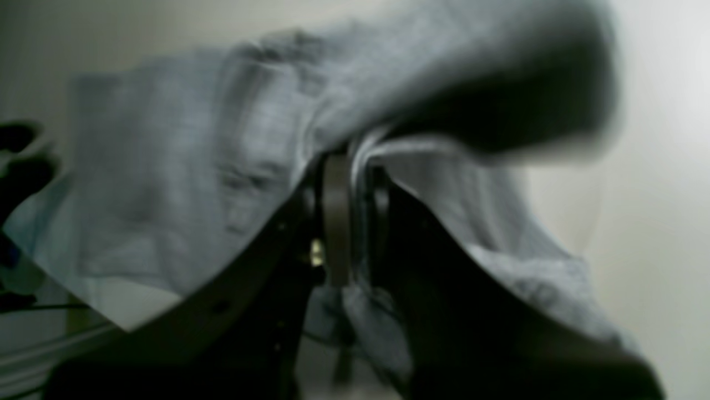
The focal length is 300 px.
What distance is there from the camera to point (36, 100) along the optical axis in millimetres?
341

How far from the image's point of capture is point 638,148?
147 millimetres

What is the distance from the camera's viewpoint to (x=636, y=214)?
0.147m

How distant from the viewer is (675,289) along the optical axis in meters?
0.142

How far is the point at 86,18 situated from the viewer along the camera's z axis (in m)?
0.307

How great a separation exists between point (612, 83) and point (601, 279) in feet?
0.313

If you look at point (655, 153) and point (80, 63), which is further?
point (80, 63)

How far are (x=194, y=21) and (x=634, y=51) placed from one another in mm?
302

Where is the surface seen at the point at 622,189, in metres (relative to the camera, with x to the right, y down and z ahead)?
(0.133, -0.006, 0.150)

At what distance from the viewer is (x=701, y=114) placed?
13.5cm

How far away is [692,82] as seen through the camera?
0.448 feet

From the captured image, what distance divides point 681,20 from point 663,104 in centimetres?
3.8

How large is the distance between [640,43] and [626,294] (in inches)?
4.84

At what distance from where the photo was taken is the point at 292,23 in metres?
0.214

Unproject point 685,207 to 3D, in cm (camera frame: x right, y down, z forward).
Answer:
(15.4, 0.3, 13.9)

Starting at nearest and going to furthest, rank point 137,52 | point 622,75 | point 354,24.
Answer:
point 622,75 → point 354,24 → point 137,52

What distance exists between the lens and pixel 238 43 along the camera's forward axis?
0.229 meters

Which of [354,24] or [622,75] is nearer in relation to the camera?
[622,75]

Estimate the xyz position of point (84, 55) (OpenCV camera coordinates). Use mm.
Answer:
(-279, -148, 308)

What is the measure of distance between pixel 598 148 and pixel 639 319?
0.086 metres

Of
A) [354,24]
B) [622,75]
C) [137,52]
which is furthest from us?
[137,52]

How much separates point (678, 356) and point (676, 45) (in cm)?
14.8
